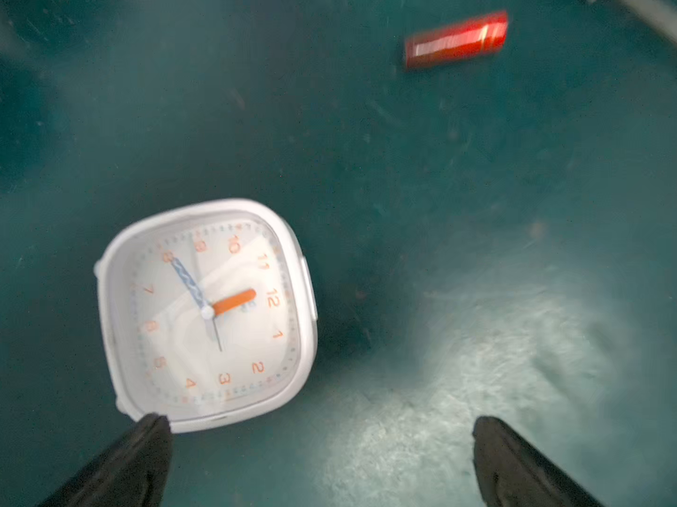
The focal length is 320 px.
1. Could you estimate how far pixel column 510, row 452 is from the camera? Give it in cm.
7.9 cm
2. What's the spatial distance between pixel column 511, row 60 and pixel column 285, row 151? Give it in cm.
12.2 cm
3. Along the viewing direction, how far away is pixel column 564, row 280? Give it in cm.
15.6 cm
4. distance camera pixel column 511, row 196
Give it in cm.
15.9 cm
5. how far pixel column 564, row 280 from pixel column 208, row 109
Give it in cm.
20.6 cm
